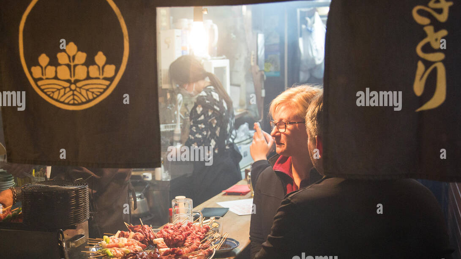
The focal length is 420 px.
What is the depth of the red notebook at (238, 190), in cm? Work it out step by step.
Edges: (223, 190), (250, 190)
Physical size ≈ 32.3 cm
Size in the image = 250 − 223 = 27 px
Depth = focal length × physical size ÷ size in the image = 420 × 32.3 ÷ 27 = 502.4 cm
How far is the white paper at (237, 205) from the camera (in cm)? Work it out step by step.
Edges: (217, 203), (253, 199)
Physical size ≈ 37.8 cm
Size in the image = √((253 − 217)² + (203 − 199)²) = 36 px
Depth = focal length × physical size ÷ size in the image = 420 × 37.8 ÷ 36 = 441.0 cm
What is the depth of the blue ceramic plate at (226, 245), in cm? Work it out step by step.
Edges: (216, 252), (239, 242)
Physical size ≈ 18.4 cm
Size in the image = √((239 − 216)² + (252 − 242)²) = 25 px
Depth = focal length × physical size ÷ size in the image = 420 × 18.4 ÷ 25 = 309.1 cm
